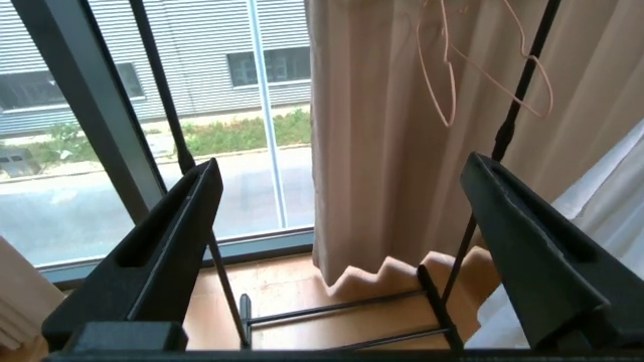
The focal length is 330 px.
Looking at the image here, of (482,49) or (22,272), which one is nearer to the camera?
(482,49)

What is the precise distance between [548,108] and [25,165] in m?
1.708

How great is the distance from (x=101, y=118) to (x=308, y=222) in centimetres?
95.6

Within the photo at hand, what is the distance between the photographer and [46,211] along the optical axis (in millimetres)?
1278

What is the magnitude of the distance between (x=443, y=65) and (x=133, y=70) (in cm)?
91.6

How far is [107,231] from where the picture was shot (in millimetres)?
1387

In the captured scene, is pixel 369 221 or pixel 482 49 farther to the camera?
pixel 369 221

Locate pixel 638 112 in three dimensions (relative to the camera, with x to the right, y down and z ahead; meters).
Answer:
(1.026, -0.216, 1.044)

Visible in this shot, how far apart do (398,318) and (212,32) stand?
1.211 metres

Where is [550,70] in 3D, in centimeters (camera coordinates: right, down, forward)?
(66.9, -31.2, 93.3)

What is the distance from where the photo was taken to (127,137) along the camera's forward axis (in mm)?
1058

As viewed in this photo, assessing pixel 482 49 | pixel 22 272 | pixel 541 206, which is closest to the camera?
pixel 541 206

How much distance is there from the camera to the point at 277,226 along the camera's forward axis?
5.170ft

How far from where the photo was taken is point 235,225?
4.987 feet

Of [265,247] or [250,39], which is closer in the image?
[250,39]

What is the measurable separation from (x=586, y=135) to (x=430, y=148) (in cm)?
53.8

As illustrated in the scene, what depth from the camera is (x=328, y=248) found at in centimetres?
125.0

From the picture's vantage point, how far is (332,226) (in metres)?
1.185

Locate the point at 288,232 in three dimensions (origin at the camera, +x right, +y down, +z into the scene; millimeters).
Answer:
(-136, 253, 1592)

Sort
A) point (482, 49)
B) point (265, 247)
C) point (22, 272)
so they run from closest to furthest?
point (482, 49) < point (22, 272) < point (265, 247)

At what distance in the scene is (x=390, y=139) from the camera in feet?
3.285

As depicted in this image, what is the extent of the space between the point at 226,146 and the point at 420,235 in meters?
0.836

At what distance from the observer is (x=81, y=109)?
2.867ft
